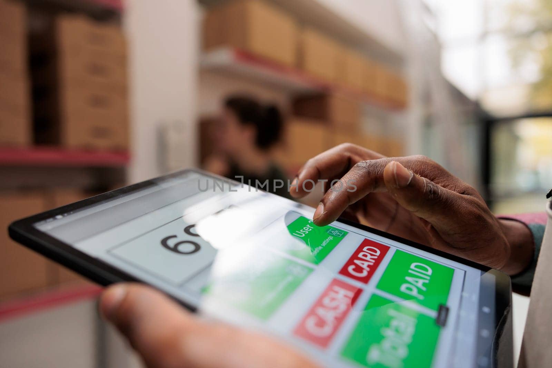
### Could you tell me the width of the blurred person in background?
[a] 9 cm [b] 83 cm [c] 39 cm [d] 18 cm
c

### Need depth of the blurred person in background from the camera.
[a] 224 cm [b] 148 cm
a

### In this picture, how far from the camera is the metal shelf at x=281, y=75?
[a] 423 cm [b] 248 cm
b

